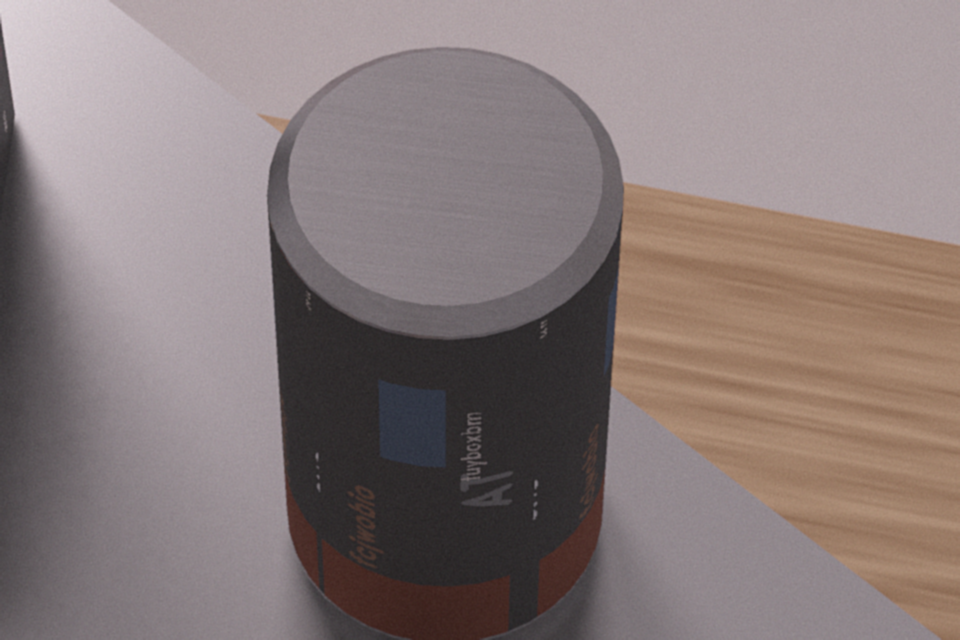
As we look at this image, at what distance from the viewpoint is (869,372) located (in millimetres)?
1179

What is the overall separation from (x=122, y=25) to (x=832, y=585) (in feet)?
0.700

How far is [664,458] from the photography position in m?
0.830

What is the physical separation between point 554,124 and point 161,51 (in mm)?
186

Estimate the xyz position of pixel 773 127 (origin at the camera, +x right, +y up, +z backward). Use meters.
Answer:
(0.174, 0.114, -2.316)

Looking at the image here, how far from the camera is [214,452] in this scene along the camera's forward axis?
83.0 centimetres

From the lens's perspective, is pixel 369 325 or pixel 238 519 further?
pixel 238 519

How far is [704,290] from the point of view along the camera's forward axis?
3.923 feet

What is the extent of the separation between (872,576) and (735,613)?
0.337m

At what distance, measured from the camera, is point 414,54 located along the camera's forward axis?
0.736 meters

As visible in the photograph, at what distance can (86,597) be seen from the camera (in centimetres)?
81.0

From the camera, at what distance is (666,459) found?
2.722ft

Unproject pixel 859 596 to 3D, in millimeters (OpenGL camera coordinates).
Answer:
(79, -57, -811)

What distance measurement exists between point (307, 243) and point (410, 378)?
0.031 m

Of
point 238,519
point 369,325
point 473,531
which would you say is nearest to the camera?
point 369,325

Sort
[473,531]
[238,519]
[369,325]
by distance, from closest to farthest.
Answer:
[369,325]
[473,531]
[238,519]

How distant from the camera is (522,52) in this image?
2.346 meters

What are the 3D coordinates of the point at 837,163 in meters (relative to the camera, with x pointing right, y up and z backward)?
(0.210, 0.092, -2.302)

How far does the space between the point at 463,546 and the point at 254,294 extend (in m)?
0.109

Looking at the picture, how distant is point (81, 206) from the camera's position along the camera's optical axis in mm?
865

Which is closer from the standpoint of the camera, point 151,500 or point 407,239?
point 407,239

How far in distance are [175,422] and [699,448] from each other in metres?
0.355

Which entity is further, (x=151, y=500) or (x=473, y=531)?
(x=151, y=500)
